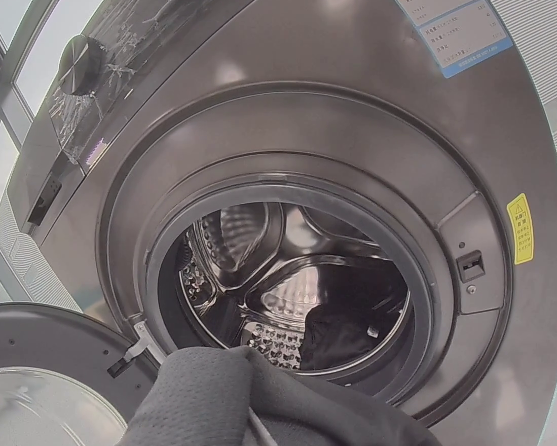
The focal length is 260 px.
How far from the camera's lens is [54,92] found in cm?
20.9

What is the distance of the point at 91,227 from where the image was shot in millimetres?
261

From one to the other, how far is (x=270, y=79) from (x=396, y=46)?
88 millimetres

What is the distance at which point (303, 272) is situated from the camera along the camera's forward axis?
0.556 meters

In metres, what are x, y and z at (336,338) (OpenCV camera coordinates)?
(0.103, 0.187, 0.420)

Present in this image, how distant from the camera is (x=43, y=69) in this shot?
97.5cm

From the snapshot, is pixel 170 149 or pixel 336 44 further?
pixel 170 149

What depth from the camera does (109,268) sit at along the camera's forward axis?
0.286 metres

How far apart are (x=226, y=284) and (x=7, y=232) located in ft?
7.392

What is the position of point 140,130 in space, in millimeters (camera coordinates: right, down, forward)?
(-118, -86, 208)

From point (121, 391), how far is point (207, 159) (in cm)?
31.5

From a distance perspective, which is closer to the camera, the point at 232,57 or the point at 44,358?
the point at 232,57

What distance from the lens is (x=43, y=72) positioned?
98.0 centimetres

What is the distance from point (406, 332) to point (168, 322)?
0.291 meters

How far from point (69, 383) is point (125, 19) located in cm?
41.2

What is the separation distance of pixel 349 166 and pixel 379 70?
0.070m

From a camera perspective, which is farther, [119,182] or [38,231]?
[38,231]

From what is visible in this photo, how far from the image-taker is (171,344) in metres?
0.303

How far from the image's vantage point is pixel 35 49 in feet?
3.057

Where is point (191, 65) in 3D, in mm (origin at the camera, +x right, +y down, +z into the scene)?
(-60, -124, 181)

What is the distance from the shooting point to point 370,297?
1.773 ft
